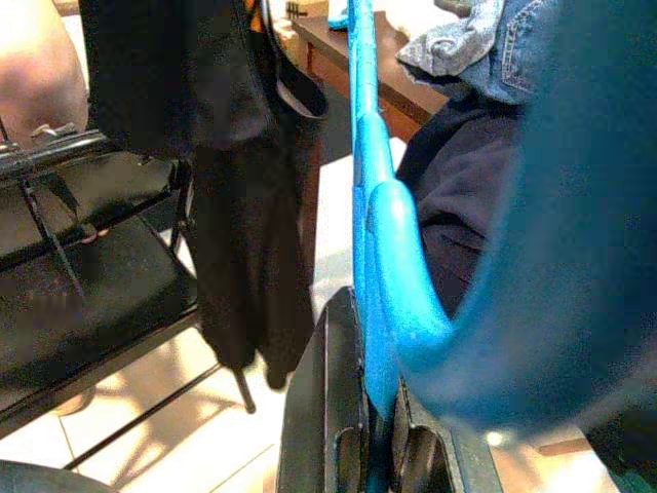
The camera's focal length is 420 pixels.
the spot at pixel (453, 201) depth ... 356 millimeters
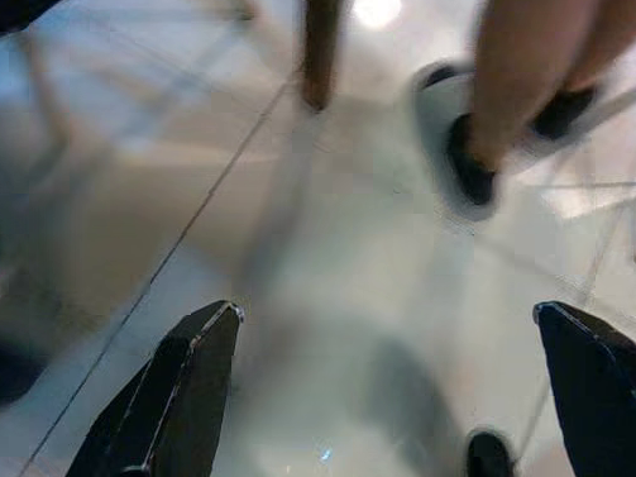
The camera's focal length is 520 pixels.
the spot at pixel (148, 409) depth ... 75 millimeters
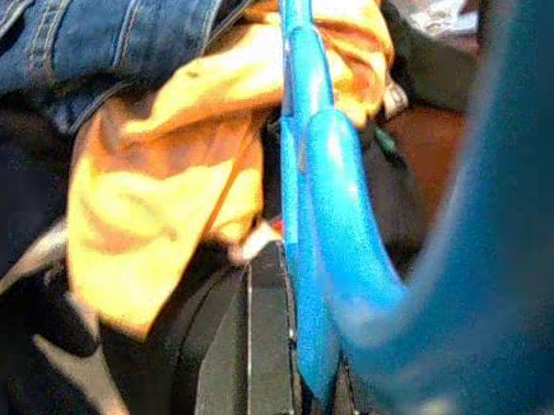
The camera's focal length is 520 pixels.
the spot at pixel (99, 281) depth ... 279 millimeters
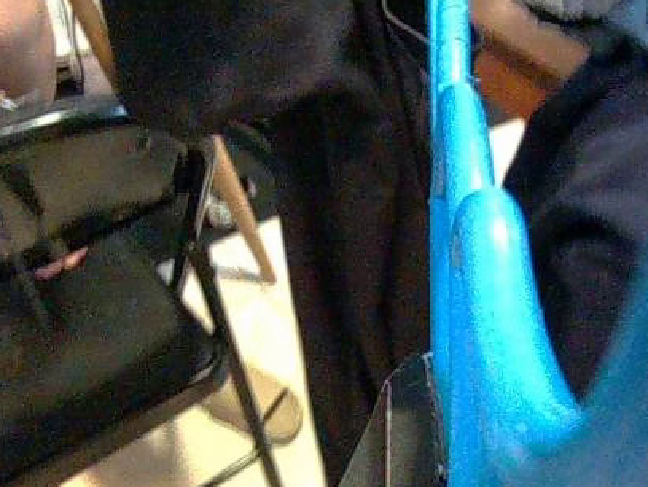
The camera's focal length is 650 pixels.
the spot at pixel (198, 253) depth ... 698 millimeters
